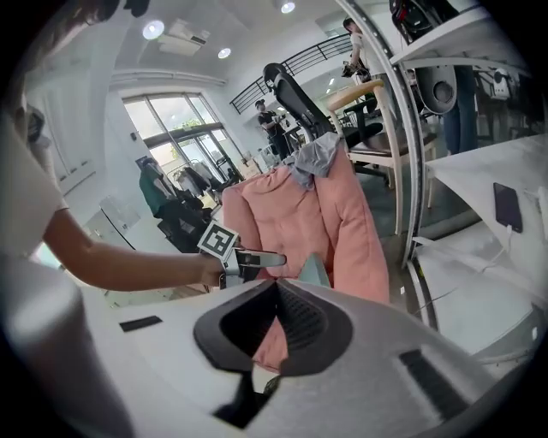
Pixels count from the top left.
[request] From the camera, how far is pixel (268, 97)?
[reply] 435.2 centimeters
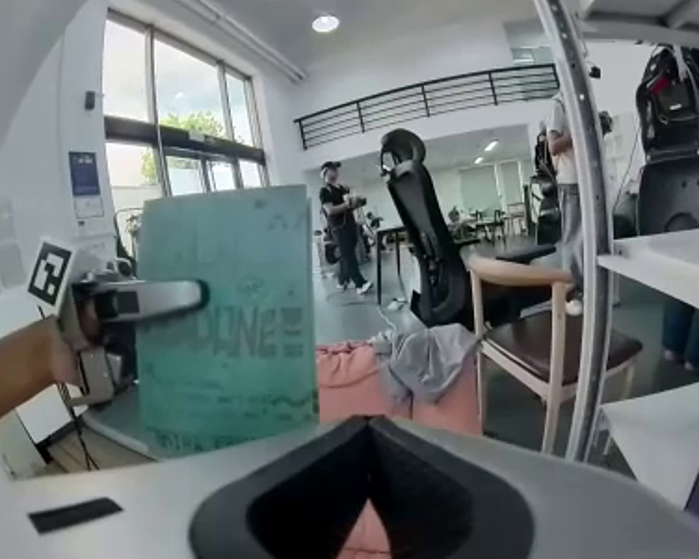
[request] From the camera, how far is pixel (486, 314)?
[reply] 103.5 centimeters
